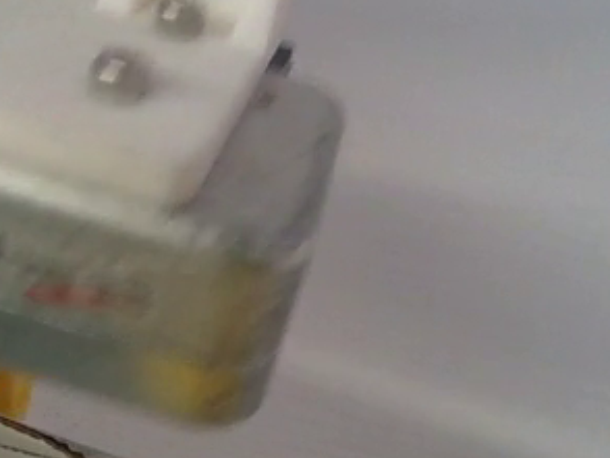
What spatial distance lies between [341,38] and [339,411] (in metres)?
0.179

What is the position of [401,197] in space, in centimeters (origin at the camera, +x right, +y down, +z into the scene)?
(3.3, -1.0, 28.7)

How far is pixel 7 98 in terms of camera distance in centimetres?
6.9

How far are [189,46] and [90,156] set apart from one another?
20mm

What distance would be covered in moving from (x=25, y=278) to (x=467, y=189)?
0.744ft

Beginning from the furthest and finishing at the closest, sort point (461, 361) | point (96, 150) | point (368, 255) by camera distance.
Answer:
1. point (368, 255)
2. point (461, 361)
3. point (96, 150)

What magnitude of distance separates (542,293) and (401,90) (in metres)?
0.108

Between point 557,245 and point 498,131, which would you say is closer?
point 557,245

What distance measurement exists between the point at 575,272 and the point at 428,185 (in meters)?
0.059

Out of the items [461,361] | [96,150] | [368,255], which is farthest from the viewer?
[368,255]

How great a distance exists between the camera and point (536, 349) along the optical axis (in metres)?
0.239

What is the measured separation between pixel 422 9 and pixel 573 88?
3.13 inches

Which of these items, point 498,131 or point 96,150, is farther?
point 498,131

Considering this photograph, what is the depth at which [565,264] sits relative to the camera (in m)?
0.258

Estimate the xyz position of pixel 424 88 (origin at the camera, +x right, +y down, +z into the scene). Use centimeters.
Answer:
(4.5, -5.4, 32.3)

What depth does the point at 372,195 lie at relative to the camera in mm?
290

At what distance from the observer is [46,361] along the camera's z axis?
7.8cm

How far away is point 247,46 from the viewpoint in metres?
0.084

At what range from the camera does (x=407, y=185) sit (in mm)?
290

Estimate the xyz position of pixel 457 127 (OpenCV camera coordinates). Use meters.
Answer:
(0.054, -0.036, 0.306)

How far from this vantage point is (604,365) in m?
0.232

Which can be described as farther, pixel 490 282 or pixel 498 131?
pixel 498 131

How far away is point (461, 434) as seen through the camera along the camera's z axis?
0.225 metres
